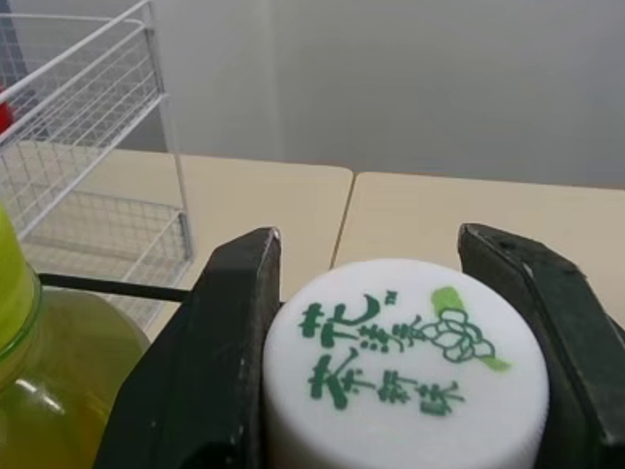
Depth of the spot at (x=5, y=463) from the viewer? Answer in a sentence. The camera depth at the spot at (x=5, y=463) is 0.101 m.
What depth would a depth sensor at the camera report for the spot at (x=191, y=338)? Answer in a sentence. The camera's distance to the spot at (x=191, y=338) comes out to 0.068 m.
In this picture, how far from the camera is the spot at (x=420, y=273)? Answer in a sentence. The estimated depth of the spot at (x=420, y=273) from the camera is 0.078 m.
